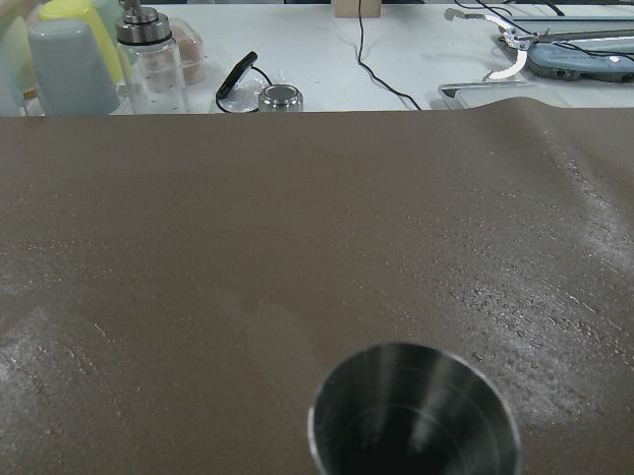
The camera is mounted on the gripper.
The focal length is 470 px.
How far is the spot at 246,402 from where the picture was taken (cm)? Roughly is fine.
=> around 23 cm
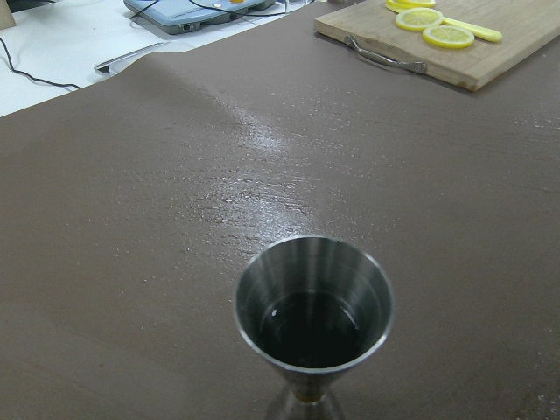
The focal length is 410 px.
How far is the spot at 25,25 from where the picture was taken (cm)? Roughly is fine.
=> around 87 cm
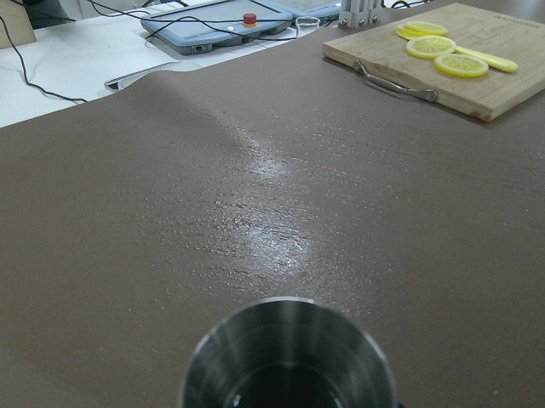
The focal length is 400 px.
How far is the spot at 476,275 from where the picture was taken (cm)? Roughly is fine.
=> around 25 cm
